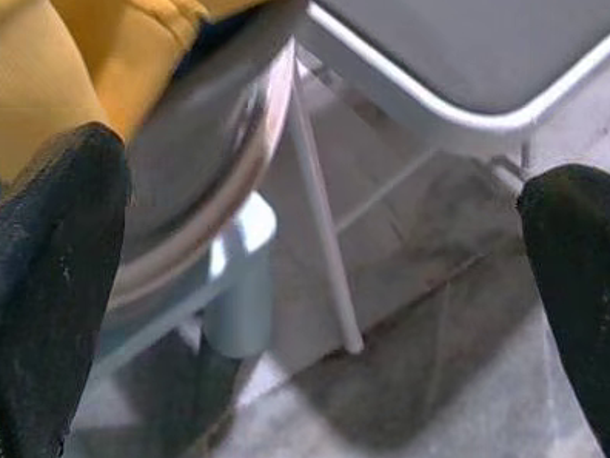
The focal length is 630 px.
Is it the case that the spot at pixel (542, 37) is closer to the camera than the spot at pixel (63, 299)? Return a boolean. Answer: false
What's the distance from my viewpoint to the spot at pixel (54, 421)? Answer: Its depth is about 7.5 centimeters.
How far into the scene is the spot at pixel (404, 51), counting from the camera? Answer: Somewhere near 50.3 centimeters.
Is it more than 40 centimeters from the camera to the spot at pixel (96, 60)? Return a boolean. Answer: false
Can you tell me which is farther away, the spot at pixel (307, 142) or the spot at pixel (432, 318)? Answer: the spot at pixel (432, 318)
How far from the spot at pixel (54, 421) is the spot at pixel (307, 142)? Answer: 53.8 centimeters
